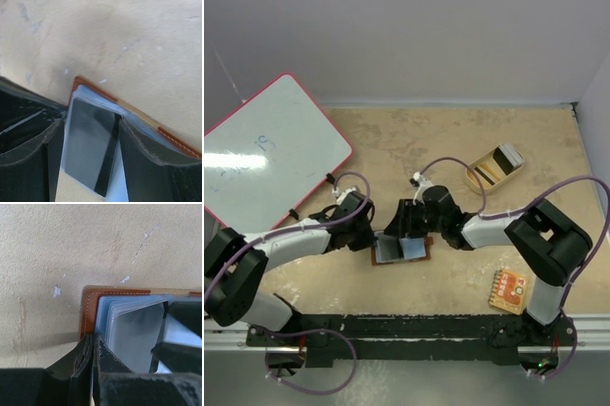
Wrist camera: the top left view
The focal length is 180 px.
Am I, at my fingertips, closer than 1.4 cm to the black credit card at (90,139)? no
